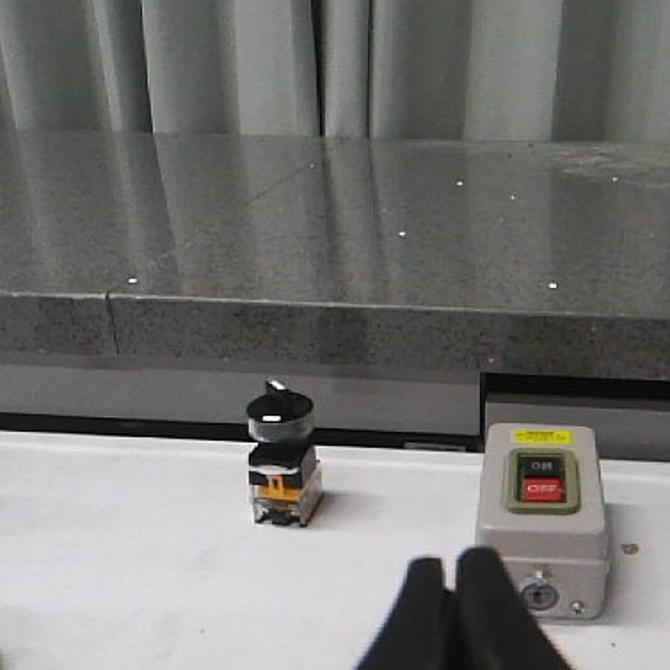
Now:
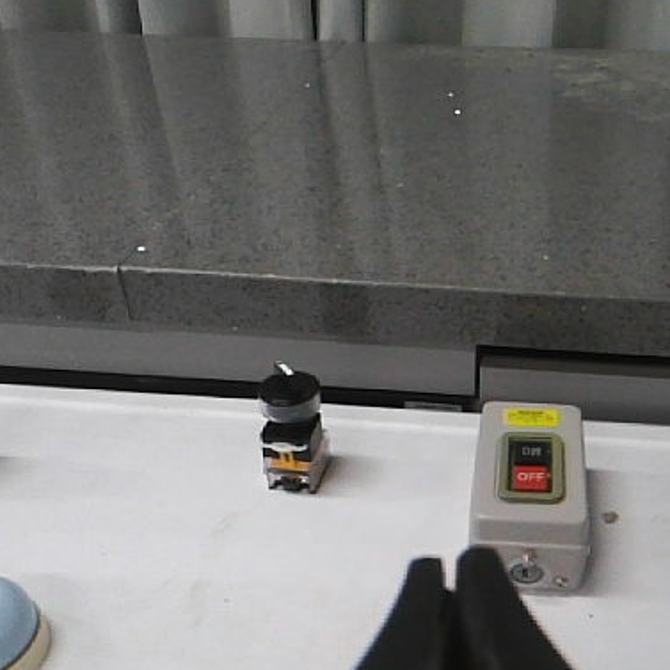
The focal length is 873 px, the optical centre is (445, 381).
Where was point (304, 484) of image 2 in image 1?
[294, 517]
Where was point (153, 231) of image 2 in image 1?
[147, 267]
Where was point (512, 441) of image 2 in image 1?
[521, 457]
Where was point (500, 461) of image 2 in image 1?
[508, 475]
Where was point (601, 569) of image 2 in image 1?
[623, 598]
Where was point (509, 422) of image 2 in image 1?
[517, 440]
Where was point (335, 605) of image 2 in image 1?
[324, 635]
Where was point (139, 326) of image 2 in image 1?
[126, 363]
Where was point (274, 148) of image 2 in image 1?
[275, 209]
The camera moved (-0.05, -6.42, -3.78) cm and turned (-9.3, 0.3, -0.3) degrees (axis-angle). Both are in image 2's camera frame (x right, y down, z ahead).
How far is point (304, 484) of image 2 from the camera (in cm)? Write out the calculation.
Match in image 1: (294, 517)
Lens distortion: small
With the camera's turn undone = (294, 517) rotated by (9.3, -0.3, 0.3) degrees = (291, 373)
Shift in y = 373 - 484 = -111 px
Pixels from centre = 373 - 381 = -8 px
Depth = (focal length × move down - pixels from centre × move ahead) / shift = (873 × (-6.42) - (-8) × (-3.78)) / (-111) = (-5604.66 - 30.24) / (-111) = -5634.9 / (-111) = 50.8 cm
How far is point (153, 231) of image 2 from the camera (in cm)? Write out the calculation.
Match in image 1: (147, 267)
Lens distortion: small
With the camera's turn undone = (147, 267) rotated by (9.3, -0.3, 0.3) degrees = (132, 116)
Shift in y = 116 - 231 = -115 px
Pixels from centre = 116 - 381 = -265 px
Depth = (focal length × move down - pixels from centre × move ahead) / shift = (873 × (-6.42) - (-265) × (-3.78)) / (-115) = (-5604.66 - 1001.7) / (-115) = -6606.36 / (-115) = 57.4 cm
